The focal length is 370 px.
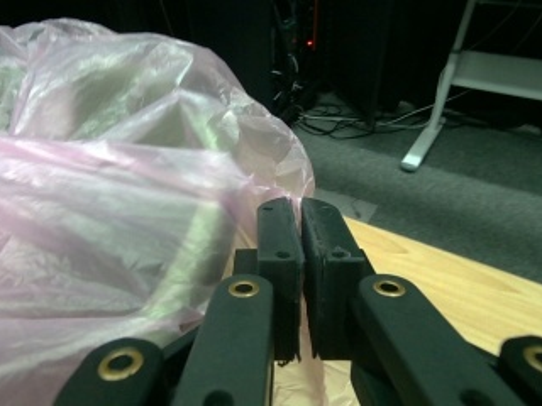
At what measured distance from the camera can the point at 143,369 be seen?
53mm

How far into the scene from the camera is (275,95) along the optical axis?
1.673m

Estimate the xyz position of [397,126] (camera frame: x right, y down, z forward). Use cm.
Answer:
(61.7, -37.8, 181.2)

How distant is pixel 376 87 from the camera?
57.72 inches

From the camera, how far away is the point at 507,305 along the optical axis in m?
0.295

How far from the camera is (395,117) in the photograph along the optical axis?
5.955 feet

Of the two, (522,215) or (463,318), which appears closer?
(463,318)

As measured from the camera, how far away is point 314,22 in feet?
5.808

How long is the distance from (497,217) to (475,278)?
1.183 metres

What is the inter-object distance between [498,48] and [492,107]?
0.281m

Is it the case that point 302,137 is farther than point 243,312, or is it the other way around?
point 302,137

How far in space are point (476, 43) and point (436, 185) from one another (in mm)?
678

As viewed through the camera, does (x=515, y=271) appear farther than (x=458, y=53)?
No

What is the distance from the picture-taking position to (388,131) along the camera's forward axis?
70.04 inches

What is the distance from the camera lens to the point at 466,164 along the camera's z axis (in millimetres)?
1559

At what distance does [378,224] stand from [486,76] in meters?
0.825

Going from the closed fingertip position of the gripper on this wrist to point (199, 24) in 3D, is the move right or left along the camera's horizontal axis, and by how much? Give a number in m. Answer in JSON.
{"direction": "left", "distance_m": 0.282}

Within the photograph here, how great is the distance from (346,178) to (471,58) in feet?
2.413

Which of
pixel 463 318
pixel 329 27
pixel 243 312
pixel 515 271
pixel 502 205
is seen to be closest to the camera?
pixel 243 312

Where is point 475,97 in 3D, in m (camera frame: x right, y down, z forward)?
(0.966, -0.502, 1.750)

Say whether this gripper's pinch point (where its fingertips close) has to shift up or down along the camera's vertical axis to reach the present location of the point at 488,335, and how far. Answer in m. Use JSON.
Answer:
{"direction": "down", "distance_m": 0.093}

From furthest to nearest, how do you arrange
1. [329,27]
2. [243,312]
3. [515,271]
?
[329,27]
[515,271]
[243,312]

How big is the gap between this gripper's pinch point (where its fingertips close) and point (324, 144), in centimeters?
163.9

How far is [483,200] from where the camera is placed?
138.6cm

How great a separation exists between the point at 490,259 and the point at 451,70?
2.694ft

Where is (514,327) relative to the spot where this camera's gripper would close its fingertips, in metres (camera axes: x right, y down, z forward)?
(0.177, 0.088, 0.168)

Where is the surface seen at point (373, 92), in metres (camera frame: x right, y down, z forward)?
(0.413, -0.449, 1.492)
